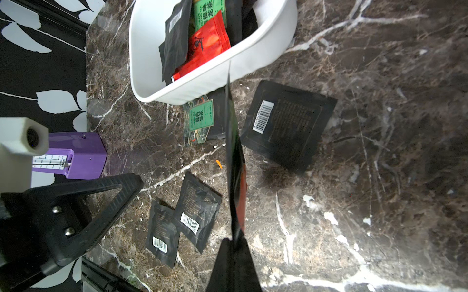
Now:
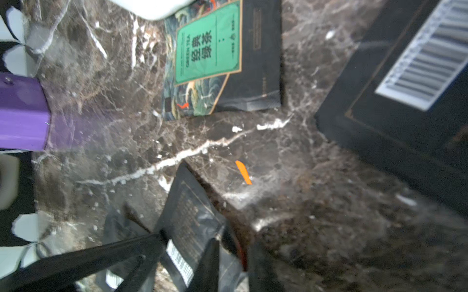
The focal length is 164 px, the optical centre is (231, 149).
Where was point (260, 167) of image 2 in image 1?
[225, 160]
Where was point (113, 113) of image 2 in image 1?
[155, 147]
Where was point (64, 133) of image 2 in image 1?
[118, 164]
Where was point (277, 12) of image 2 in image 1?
[224, 104]
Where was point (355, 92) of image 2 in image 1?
[248, 130]
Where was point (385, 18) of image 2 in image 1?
[252, 108]
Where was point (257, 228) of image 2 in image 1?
[226, 186]
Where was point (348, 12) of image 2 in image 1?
[243, 105]
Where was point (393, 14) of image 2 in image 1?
[253, 107]
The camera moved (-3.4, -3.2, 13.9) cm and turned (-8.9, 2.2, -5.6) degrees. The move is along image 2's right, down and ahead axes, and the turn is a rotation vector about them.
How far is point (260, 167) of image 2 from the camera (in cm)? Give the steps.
In image 1: (225, 160)
Lens distortion: small
Corrected for the turn = (225, 160) rotated by (8.9, -2.2, 5.6) degrees = (219, 134)
Disparity in x = 219 - 260 = -41 px
Pixels from centre = 219 - 231 = -12 px
Depth = (focal length × move right - pixels from centre × move ahead) / disparity = (164 × (-3.4) - (-12) × 13.9) / (-41) = (-557.6 - (-166.8)) / (-41) = -390.8 / (-41) = 9.5 cm
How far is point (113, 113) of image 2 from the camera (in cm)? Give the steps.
In image 1: (155, 147)
Lens distortion: small
Corrected for the turn = (155, 147) rotated by (8.9, -2.2, 5.6) degrees = (148, 113)
Disparity in x = 148 - 113 = 35 px
Pixels from centre = 148 - 231 = -83 px
Depth = (focal length × move right - pixels from centre × move ahead) / disparity = (164 × (-3.4) - (-83) × 13.9) / 35 = (-557.6 - (-1153.7)) / 35 = 596.1 / 35 = 17.0 cm
